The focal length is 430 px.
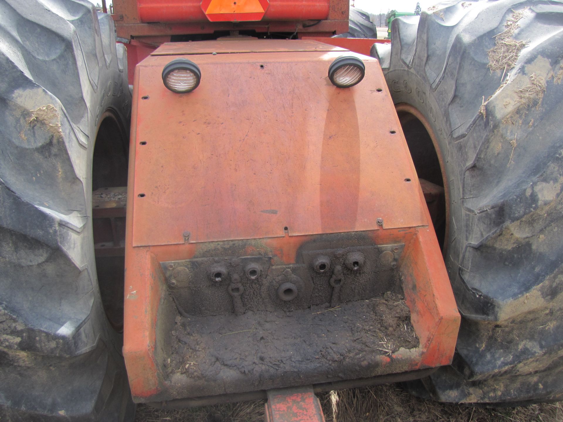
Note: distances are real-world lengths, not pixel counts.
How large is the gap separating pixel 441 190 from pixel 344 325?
876 millimetres

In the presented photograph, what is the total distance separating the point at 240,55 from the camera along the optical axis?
83.7 inches

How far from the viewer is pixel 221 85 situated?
194 centimetres

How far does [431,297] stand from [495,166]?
1.75ft

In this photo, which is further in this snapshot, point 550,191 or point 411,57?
point 411,57

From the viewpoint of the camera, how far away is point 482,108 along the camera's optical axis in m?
1.61

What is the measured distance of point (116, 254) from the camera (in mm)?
2221

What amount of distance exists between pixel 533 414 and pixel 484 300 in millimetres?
1059

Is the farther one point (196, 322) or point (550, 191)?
point (196, 322)

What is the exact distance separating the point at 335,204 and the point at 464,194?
19.8 inches

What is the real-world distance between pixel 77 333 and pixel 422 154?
2255mm

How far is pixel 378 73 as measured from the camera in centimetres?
207

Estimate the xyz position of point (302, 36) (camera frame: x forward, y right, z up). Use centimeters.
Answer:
(321, 16, 130)

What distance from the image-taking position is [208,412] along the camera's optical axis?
6.98ft

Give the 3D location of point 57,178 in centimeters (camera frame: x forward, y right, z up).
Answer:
(147, -77, 11)

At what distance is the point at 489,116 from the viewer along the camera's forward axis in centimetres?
157

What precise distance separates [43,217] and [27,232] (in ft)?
0.21

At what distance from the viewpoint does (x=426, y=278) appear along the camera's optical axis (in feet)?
5.48

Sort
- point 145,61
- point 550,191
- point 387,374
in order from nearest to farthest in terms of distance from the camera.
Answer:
point 550,191 → point 387,374 → point 145,61

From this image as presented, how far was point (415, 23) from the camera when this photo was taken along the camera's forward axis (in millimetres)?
2521

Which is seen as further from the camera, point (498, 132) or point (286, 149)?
point (286, 149)

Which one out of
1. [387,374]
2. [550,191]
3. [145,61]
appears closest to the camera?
[550,191]

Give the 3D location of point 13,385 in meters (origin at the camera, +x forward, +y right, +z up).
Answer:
(1.46, -0.91, -0.59)
